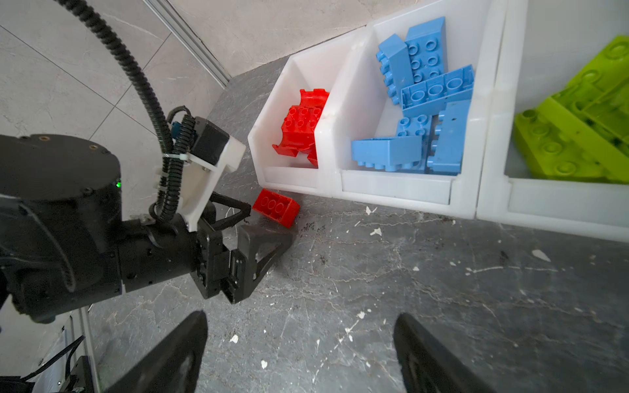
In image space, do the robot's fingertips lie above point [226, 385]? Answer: yep
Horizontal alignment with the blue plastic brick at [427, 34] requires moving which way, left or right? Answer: right
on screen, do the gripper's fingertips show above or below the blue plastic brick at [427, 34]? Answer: below
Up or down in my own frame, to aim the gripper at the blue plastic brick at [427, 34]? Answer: up
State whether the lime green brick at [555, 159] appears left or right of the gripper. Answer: right
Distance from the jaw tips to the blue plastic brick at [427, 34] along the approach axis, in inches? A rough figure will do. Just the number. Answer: 7
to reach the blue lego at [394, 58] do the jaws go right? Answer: yep
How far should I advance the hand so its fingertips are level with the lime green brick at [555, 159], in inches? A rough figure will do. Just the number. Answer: 3
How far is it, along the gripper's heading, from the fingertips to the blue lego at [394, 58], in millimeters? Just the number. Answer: 193
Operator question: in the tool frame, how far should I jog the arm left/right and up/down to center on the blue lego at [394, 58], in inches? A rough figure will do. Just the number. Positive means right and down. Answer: 4, -4
